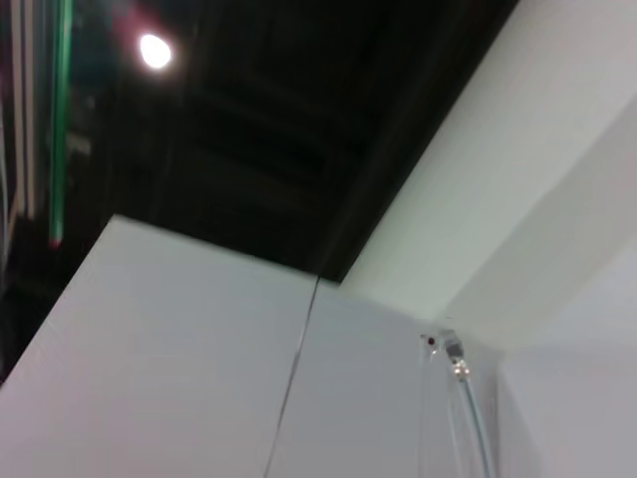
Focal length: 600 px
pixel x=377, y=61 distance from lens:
3.22 metres
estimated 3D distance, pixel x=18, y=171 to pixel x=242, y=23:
2.03 metres
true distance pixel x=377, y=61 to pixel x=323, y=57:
0.30 metres
